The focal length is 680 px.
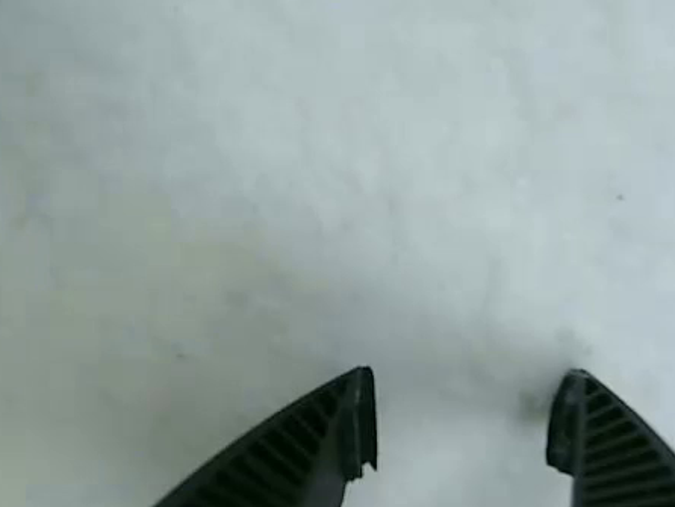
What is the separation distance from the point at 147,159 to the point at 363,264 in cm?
3.9

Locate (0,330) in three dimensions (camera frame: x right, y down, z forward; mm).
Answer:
(-59, 14, 127)

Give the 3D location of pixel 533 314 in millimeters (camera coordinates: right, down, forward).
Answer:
(33, 10, 111)

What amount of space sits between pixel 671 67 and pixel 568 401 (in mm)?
53

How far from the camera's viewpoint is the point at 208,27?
0.354 ft

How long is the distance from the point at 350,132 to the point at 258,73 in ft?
0.054

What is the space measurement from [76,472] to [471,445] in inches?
2.94

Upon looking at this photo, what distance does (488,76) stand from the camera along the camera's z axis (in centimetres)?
10.3

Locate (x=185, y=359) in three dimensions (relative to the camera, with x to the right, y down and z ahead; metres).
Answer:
(-0.027, 0.019, 0.123)

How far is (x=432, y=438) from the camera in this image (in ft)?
0.394

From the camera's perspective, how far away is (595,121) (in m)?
0.102

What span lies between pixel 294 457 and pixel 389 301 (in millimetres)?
30

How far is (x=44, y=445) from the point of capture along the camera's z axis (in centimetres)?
13.2

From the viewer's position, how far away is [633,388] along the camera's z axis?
112 mm

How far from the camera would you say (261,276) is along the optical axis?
0.117 m

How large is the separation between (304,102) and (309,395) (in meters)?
0.046

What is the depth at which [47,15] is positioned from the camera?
0.365 ft

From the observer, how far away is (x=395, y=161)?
0.356 feet
